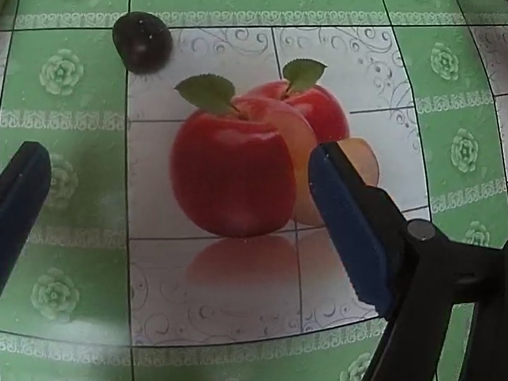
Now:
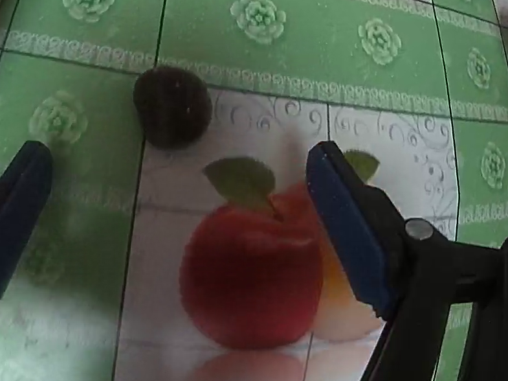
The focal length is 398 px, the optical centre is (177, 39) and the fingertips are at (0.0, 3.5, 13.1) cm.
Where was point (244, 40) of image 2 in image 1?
out of view
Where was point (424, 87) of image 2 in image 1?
[360, 4]
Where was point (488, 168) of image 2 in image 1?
[440, 64]
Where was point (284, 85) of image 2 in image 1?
[232, 18]
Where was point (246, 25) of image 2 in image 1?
out of view
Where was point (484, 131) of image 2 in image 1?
[429, 34]
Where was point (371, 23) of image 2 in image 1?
out of view
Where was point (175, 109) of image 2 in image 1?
[145, 43]
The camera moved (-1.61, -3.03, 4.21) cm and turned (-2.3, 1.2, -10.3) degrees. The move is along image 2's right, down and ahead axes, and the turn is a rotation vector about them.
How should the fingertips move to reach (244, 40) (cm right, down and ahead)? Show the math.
In image 1: out of view, so can't triangulate
Depth ≈ 15.2 cm
Right of the camera = (x - centre x) × depth / focal length = (244 - 177) × 15.2 / 398 = 2.6 cm
Down from the camera = (y - centre y) × depth / focal length = (40 - 39) × 15.2 / 398 = 0.0 cm
Offset = (right, down, depth) - fingertips = (2.6, 0.0, 15.2) - (0.0, 3.5, 13.1) = (2.6, -3.5, 2.1) cm
Would the fingertips close on that exact spot? no
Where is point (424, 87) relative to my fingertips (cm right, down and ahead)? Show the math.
In image 1: (360, 4)
Lens distortion: too large to triangulate
Depth ≈ 15.2 cm
Right of the camera ≈ 11.0 cm
Down from the camera ≈ 2.1 cm
Offset = (right, down, depth) - fingertips = (11.0, 2.1, 15.2) - (0.0, 3.5, 13.1) = (11.0, -1.4, 2.1) cm
Would the fingertips close on that exact spot? no
